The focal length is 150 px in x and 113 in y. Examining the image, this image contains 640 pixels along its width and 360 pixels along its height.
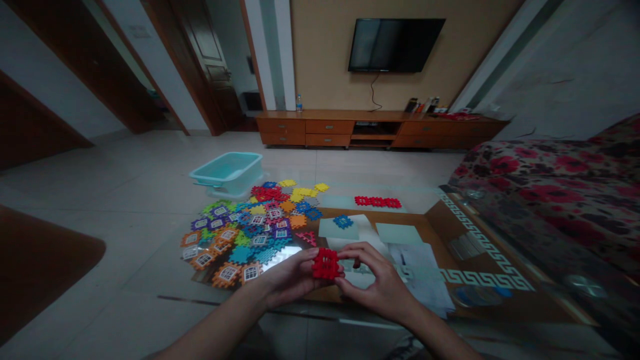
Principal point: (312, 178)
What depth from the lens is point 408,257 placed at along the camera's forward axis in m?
0.707

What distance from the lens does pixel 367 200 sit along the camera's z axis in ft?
1.950

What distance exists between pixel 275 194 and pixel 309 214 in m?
0.176

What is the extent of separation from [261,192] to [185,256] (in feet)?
1.046

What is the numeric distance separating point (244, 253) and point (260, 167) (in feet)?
1.390

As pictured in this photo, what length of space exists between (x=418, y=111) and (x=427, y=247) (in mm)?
1989

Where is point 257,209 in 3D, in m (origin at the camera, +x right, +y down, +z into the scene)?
(-0.183, 0.136, 0.519)

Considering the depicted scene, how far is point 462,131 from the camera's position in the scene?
5.117 feet

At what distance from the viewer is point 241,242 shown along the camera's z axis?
44.0 cm

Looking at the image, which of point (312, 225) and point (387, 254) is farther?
point (387, 254)

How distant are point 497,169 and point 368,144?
1.168 m

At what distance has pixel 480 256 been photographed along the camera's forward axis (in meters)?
0.617

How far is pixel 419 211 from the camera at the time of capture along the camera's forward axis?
1.060 meters

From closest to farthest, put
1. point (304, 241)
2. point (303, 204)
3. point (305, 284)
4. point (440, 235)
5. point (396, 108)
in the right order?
1. point (305, 284)
2. point (304, 241)
3. point (303, 204)
4. point (440, 235)
5. point (396, 108)

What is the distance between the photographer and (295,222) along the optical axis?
49.4 centimetres

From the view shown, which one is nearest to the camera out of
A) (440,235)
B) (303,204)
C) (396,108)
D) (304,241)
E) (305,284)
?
(305,284)

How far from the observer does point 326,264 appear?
25.4cm

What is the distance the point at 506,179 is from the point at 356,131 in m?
1.285

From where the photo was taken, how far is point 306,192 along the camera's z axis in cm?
63.1

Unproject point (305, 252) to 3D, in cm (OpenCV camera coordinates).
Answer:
(-1.0, 15.6, 25.0)

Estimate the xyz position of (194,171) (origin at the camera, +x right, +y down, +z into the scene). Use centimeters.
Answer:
(-41.4, -3.7, 54.6)

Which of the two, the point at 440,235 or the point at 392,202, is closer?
the point at 392,202

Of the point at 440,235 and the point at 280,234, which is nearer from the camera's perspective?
the point at 280,234
